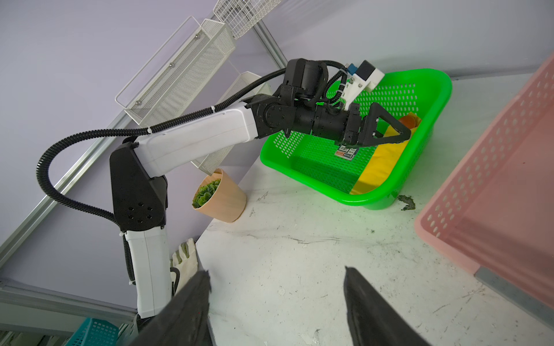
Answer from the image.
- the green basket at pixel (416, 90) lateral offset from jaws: Right 0.266 meters.
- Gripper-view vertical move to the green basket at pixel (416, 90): Up.
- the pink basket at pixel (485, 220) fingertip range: 0.323 meters.
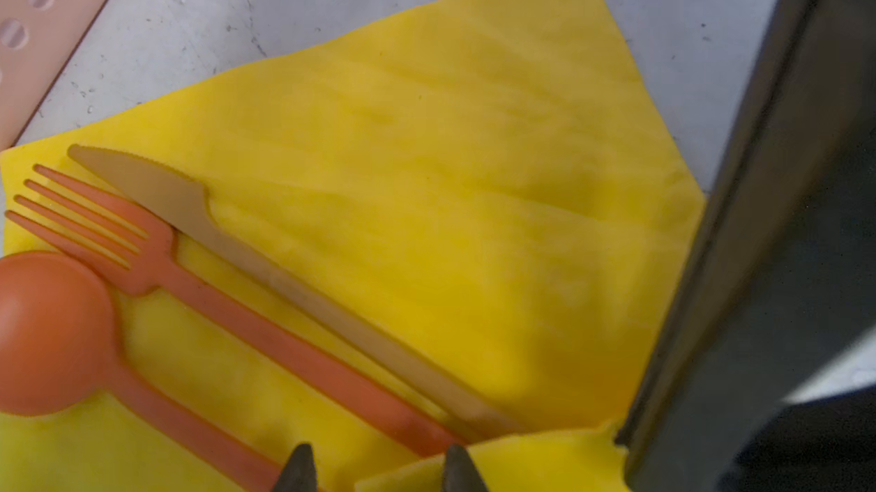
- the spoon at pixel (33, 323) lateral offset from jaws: Left 0.091 meters.
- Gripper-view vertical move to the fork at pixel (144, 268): Up.
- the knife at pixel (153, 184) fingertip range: 0.104 meters.
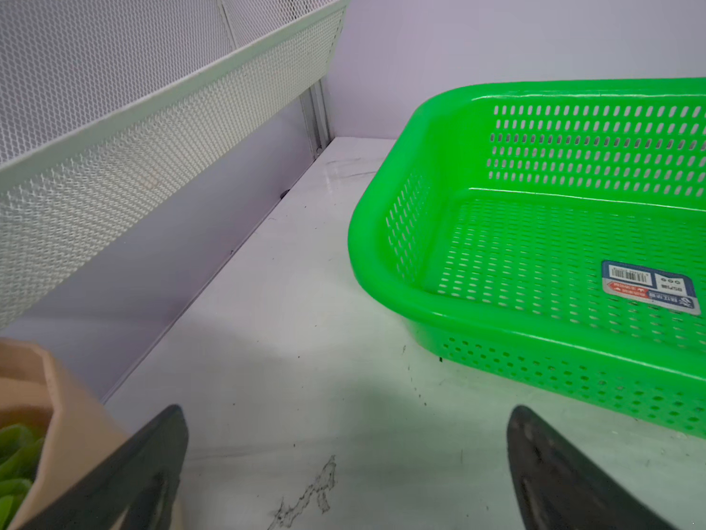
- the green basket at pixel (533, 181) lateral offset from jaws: Right 0.190 meters.
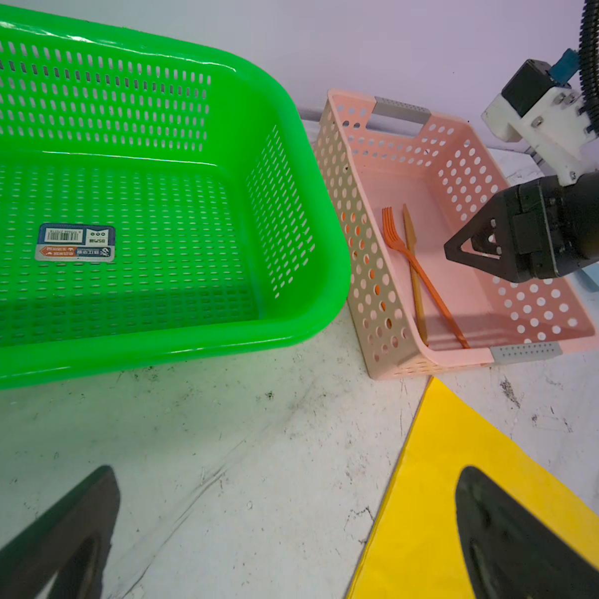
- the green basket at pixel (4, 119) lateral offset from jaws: Left 0.230 meters.
